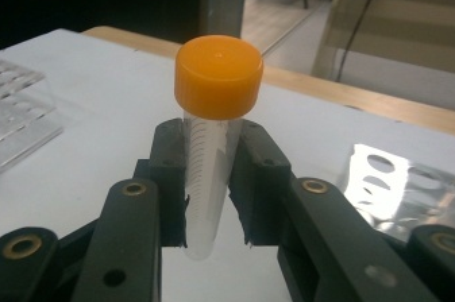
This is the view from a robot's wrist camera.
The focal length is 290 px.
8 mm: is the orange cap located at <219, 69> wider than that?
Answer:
Yes
